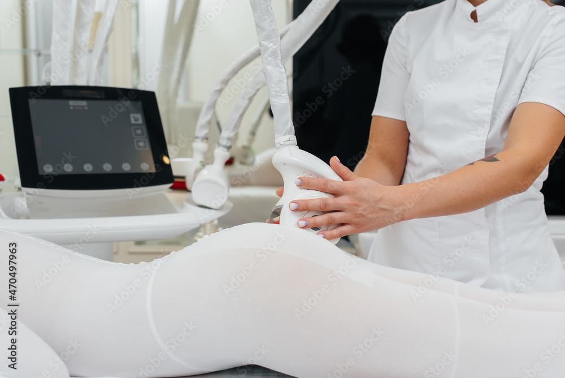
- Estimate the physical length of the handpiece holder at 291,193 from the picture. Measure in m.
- around 0.16 m
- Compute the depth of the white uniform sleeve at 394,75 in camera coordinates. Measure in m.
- It's roughly 1.49 m from the lens.
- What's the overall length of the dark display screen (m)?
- It measures roughly 0.27 m.
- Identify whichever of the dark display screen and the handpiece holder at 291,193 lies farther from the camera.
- I think the dark display screen.
